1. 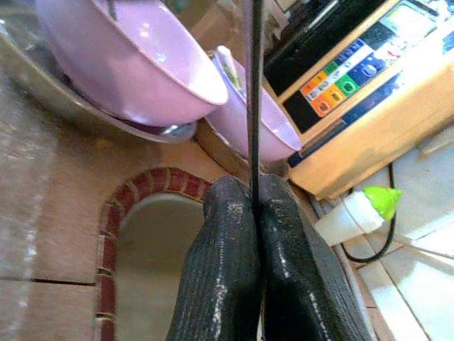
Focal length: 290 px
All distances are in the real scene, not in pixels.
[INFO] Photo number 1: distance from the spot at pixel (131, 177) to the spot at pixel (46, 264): 3.0 in
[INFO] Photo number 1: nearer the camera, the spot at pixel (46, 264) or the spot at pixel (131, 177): The spot at pixel (46, 264)
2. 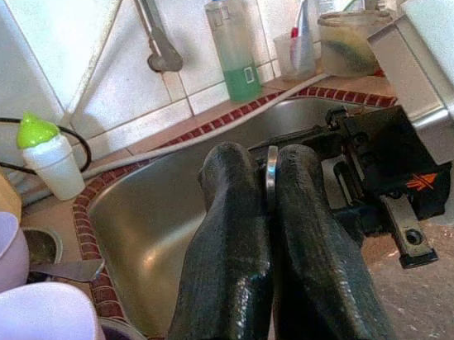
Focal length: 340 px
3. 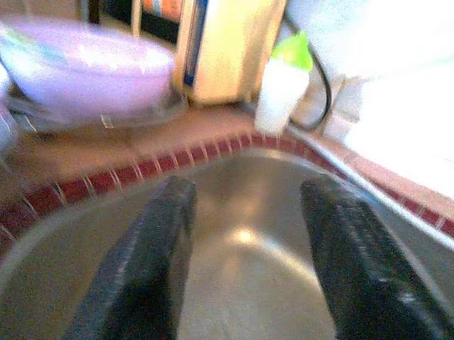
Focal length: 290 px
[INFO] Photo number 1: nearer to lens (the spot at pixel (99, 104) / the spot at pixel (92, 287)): The spot at pixel (92, 287)
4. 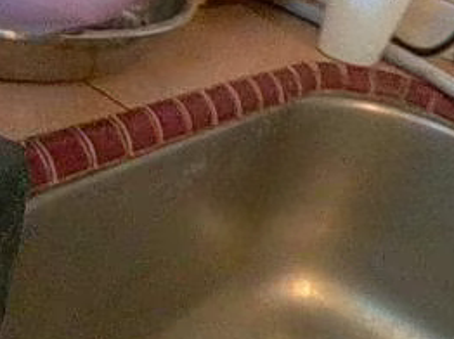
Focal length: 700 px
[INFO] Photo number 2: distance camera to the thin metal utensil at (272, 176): 3.4 in
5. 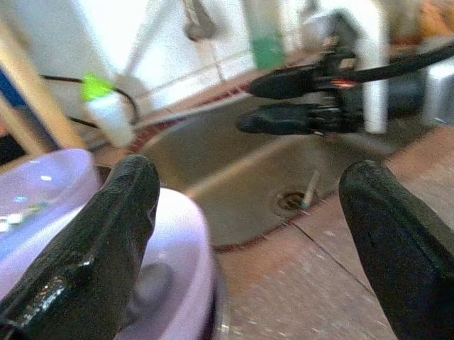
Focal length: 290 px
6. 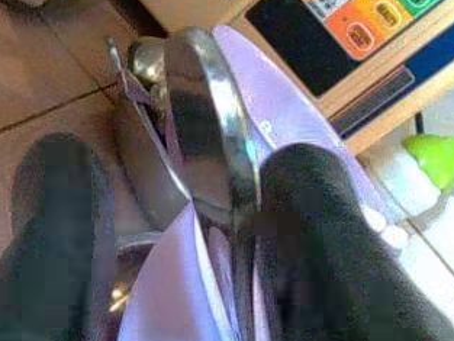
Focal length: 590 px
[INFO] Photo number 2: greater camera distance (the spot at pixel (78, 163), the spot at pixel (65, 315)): The spot at pixel (78, 163)
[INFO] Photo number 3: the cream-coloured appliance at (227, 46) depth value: 12.3 in
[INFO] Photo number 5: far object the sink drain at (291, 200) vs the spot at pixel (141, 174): The sink drain at (291, 200)
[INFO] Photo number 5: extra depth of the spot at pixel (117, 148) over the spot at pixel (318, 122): 9.0 in
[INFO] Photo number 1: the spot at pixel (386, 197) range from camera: 13.6 in
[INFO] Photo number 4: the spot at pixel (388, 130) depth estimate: 15.3 in
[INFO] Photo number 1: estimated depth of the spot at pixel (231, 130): 10.7 in
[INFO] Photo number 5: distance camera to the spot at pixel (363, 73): 7.1 in
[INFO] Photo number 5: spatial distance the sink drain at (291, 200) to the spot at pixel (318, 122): 10.9 in
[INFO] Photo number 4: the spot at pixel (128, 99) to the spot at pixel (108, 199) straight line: 1.8 in
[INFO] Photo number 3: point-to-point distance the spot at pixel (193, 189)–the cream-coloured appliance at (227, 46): 10.2 in
